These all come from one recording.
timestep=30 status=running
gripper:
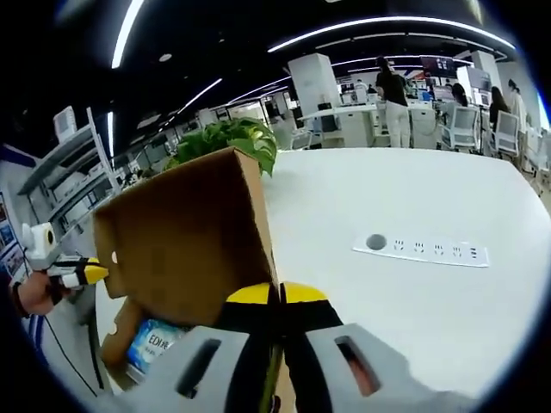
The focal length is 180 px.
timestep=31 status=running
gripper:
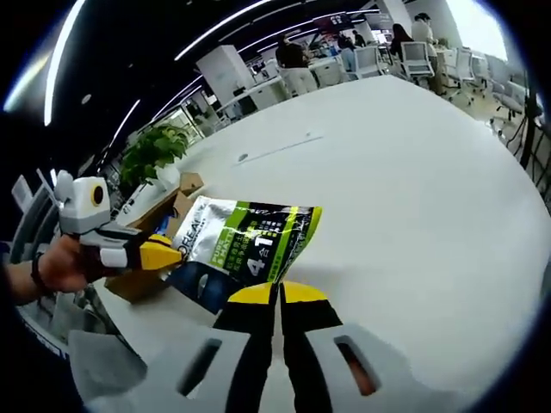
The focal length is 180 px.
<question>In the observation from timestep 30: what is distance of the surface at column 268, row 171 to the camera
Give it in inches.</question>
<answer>19.6 inches</answer>
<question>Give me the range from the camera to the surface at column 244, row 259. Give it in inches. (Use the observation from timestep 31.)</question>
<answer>6.0 inches</answer>
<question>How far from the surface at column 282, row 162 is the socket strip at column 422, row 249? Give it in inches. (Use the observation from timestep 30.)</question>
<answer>28.3 inches</answer>
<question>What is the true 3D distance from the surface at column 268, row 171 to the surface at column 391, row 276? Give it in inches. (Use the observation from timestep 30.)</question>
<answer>15.5 inches</answer>
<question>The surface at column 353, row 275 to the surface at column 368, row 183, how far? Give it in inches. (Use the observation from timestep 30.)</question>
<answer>12.2 inches</answer>
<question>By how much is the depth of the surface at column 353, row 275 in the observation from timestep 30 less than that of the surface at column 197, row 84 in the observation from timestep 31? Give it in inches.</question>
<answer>169.3 inches</answer>
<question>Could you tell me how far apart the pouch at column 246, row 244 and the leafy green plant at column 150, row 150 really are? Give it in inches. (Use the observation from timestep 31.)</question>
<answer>27.6 inches</answer>
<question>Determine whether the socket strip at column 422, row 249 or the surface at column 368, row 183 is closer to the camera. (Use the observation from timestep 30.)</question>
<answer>the socket strip at column 422, row 249</answer>
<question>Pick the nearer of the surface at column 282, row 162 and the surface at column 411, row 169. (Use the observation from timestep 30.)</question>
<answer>the surface at column 411, row 169</answer>
